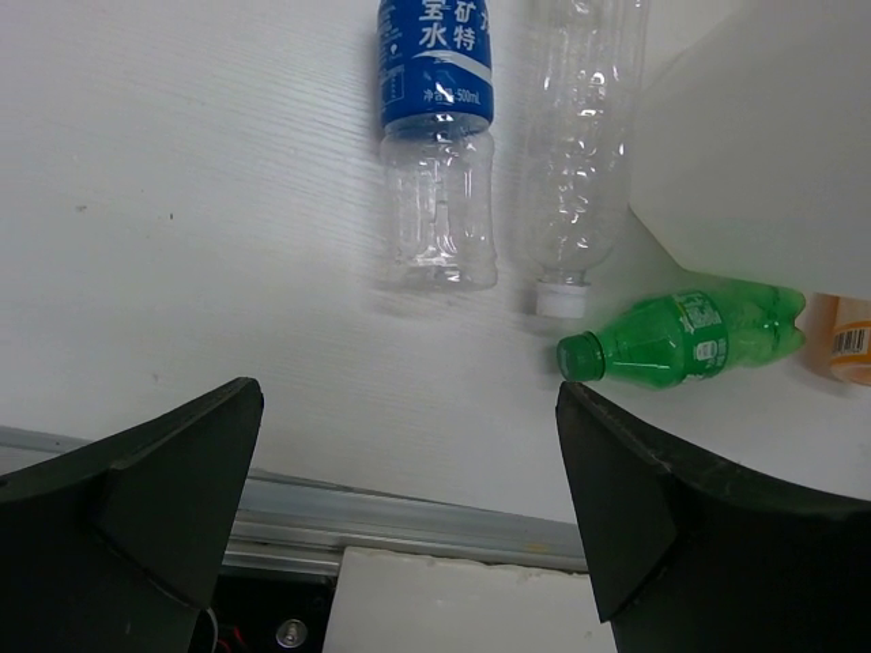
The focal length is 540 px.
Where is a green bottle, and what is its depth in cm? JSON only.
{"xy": [681, 340], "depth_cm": 31.8}
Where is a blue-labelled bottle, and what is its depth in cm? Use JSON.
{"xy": [436, 150], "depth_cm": 30.9}
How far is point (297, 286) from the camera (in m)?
0.329
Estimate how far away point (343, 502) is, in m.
0.352
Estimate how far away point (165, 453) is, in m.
0.098
